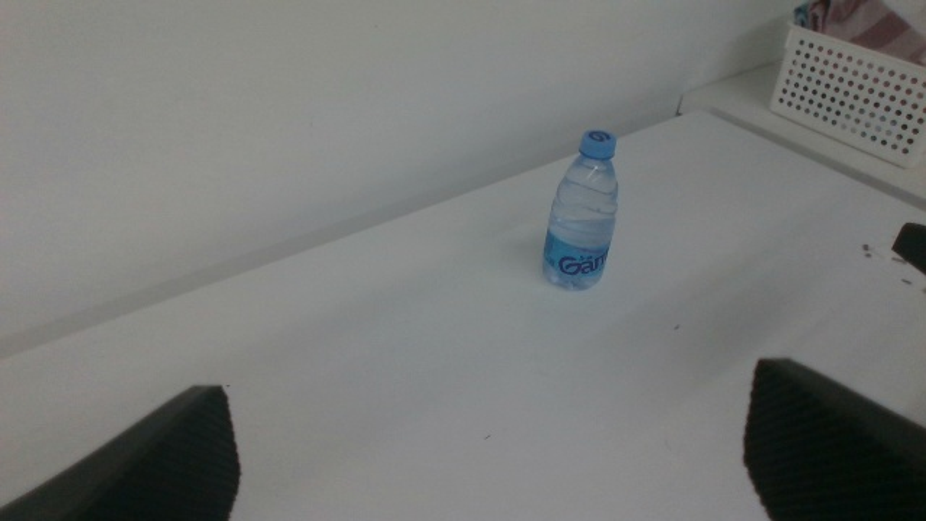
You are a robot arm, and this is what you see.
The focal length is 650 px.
(1) Suppose the right side of the image were blacked out. Would the basket at column 850, row 91 be hidden?
Options: yes | no
Solution: yes
(2) If we cropped this photo down to only its left half, would the basket at column 850, row 91 still be in it?
Options: no | yes
Solution: no
